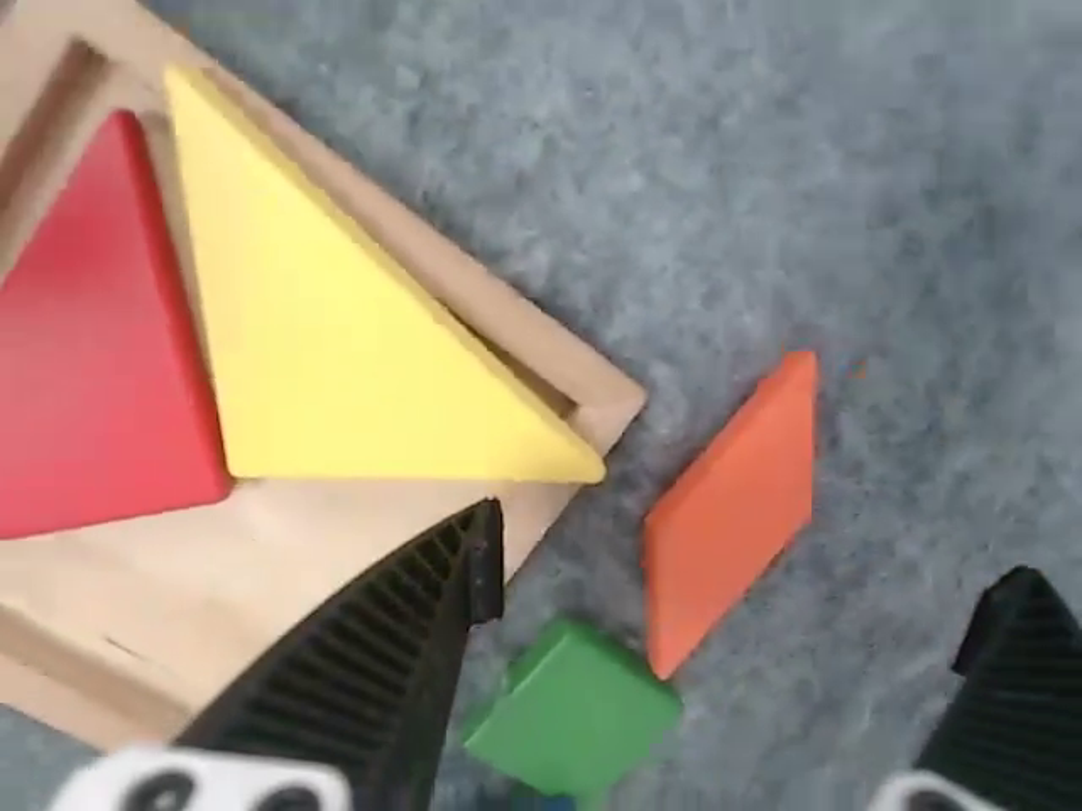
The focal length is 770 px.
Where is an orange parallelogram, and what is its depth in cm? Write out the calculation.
Location: (729, 506)
Endpoints: (684, 471), (779, 552)
Apparent size = √((779 - 684)² + (552 - 471)²) = 125 px
True size ≈ 2.7 cm
Distance = focal length · true size / apparent size = 770 · 2.7 / 125 = 16.6 cm
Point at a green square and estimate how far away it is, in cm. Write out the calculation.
Location: (573, 710)
Endpoints: (519, 780), (630, 651)
Apparent size = √((630 - 519)² + (780 - 651)²) = 170 px
True size ≈ 3.8 cm
Distance = focal length · true size / apparent size = 770 · 3.8 / 170 = 17.2 cm
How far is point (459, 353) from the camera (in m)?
0.135
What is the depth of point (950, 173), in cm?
15.6
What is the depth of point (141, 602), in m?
0.156
